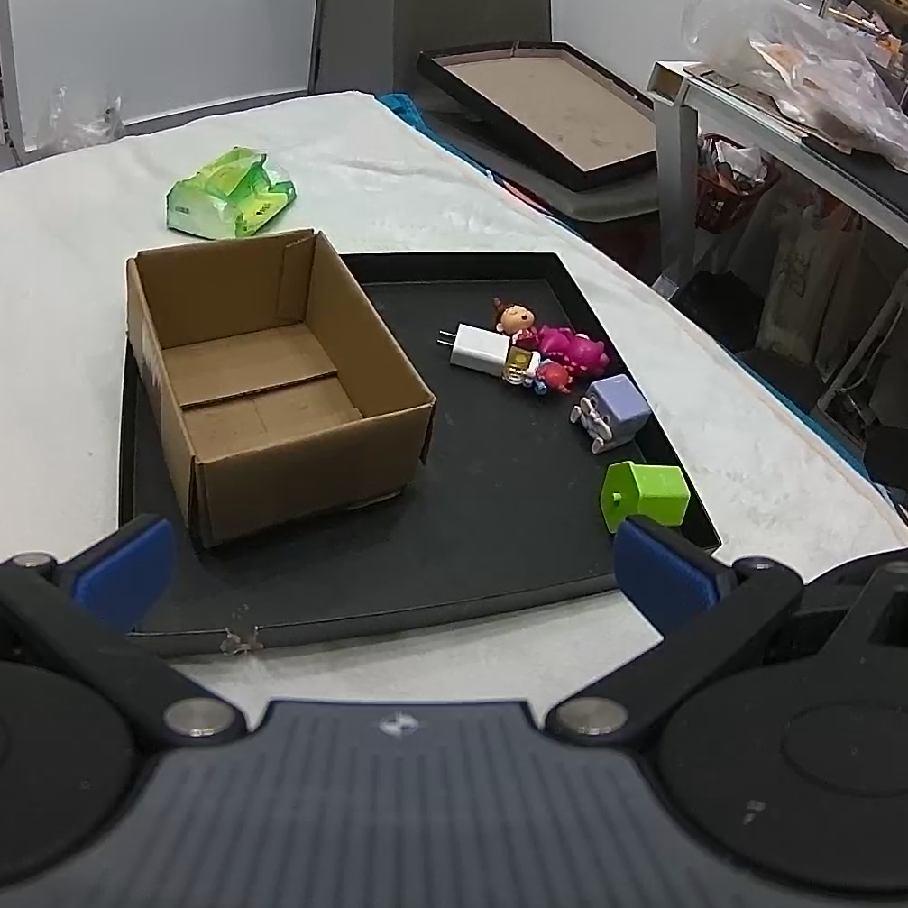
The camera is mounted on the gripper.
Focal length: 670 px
Query: Of the two, the green plastic packet and the cardboard box at x=291, y=408, which is closest to the camera? Return JSON.
Result: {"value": "cardboard box"}
Query: Looking at the picture, what's the actual width of the purple-and-white toy? Use inches. Return JSON.
Result: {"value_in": 2.1}
Query: Let me know the depth of the black tray at x=496, y=526. Use inches. Return JSON.
Result: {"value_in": 18.0}
Query: At what distance from the camera does the green block at x=637, y=490 appear? Use inches. Return JSON.
Result: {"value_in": 17.2}
Query: Depth of the purple-and-white toy from the viewer? Use inches. Return JSON.
Result: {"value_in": 19.7}
